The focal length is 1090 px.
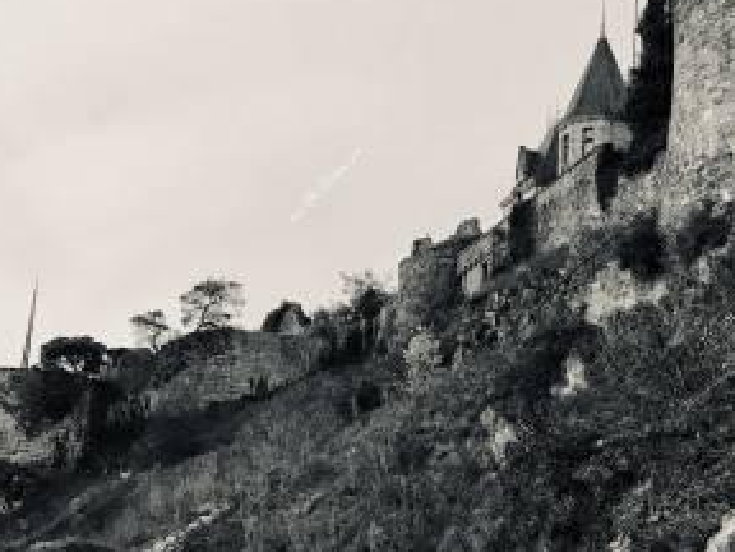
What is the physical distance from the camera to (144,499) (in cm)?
2613

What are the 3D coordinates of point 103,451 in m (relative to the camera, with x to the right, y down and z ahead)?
(-9.35, 6.16, 39.27)

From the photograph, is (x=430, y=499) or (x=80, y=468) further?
(x=80, y=468)

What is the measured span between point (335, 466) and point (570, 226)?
7846 mm

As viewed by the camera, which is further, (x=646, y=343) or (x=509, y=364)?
(x=509, y=364)

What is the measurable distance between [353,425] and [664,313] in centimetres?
1078

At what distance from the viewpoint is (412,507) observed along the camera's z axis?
1411 cm

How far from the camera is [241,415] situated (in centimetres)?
3581

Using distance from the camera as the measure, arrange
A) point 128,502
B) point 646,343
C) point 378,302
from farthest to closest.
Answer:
point 378,302, point 128,502, point 646,343

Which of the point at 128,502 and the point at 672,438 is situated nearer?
the point at 672,438

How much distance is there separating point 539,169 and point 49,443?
2130 centimetres

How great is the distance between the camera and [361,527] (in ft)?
47.8

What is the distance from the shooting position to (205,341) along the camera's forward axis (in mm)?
40087

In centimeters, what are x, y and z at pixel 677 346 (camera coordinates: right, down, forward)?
(233, 52, 821)

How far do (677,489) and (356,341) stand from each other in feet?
101

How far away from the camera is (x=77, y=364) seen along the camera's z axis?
4617 cm

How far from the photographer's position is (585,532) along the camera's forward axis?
6259 millimetres

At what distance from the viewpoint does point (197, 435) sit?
1401 inches

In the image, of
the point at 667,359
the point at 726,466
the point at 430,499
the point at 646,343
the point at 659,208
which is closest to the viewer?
the point at 726,466

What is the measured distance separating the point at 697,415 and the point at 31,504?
104 ft

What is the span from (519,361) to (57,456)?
2820cm

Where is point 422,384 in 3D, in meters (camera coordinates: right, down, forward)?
(1.15, 2.26, 23.06)

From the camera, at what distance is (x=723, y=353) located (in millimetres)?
7071
